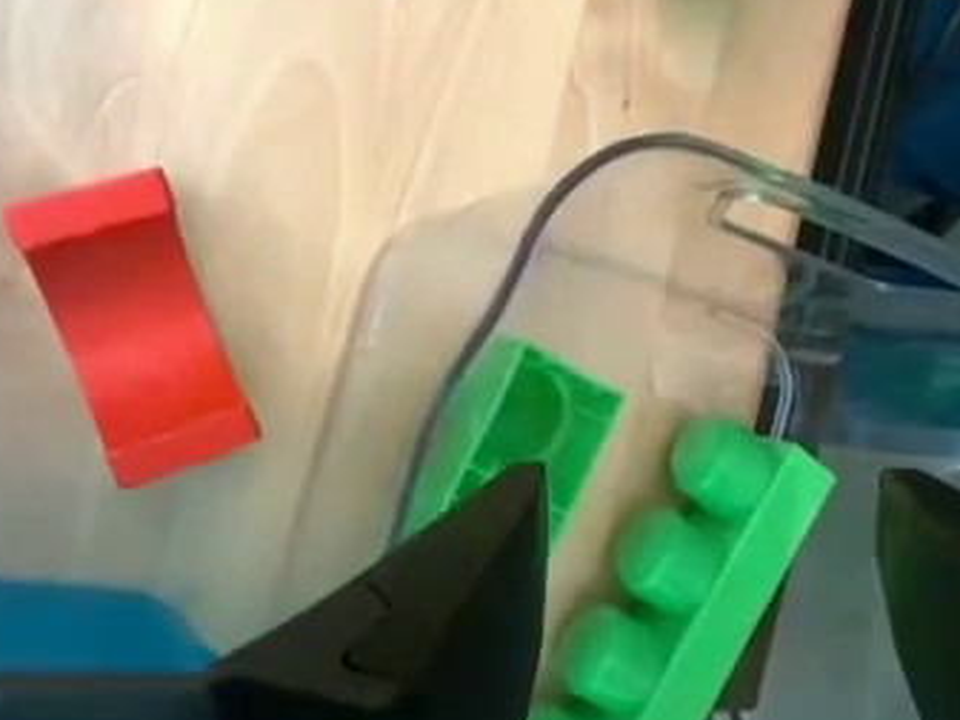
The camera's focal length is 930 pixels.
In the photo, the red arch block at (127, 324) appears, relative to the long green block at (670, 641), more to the left.
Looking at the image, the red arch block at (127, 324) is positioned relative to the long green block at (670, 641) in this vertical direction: up.
